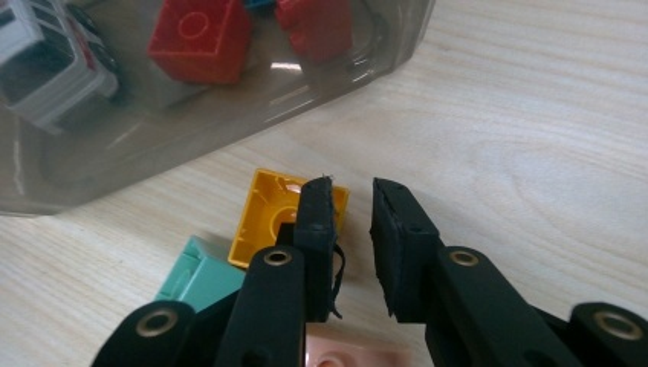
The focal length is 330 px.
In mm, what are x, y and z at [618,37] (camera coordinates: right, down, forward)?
(118, -59, 131)

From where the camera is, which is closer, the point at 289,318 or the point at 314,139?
the point at 289,318

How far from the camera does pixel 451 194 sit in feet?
0.41

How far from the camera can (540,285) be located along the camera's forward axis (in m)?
0.11

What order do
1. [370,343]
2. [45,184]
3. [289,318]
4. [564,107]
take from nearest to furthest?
[289,318], [370,343], [564,107], [45,184]

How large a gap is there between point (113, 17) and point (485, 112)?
0.623 ft

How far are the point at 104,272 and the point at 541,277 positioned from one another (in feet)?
0.55

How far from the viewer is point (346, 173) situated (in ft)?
0.43

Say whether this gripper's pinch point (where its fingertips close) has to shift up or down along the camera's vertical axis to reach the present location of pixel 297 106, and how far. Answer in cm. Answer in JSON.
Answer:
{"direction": "up", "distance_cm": 4.2}

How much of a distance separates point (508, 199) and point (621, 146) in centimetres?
4.5

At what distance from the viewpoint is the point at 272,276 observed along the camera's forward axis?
65 mm

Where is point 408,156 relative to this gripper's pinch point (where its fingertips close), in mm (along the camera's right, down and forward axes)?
(25, -19, 18)

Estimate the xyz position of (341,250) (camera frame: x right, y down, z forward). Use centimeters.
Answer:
(0.7, 2.4, 12.3)

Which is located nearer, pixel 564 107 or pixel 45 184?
pixel 564 107

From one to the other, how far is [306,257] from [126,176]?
11.1 cm

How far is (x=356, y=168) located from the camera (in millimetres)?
132

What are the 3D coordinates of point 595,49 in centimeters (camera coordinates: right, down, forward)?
(10.9, -5.4, 13.1)

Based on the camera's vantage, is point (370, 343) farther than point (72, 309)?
No

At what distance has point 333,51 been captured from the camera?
146mm

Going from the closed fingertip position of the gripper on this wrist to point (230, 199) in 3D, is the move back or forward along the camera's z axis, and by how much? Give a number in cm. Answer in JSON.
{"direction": "forward", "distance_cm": 2.5}

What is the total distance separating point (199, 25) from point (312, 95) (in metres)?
0.05

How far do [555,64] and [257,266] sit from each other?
0.14 metres

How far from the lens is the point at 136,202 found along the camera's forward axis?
5.66 inches

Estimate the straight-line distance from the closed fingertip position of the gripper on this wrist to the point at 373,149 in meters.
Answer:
0.03

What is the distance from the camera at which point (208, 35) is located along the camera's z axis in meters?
0.13

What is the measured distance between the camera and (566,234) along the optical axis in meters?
0.11

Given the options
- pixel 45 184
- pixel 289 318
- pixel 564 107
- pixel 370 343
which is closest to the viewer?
pixel 289 318
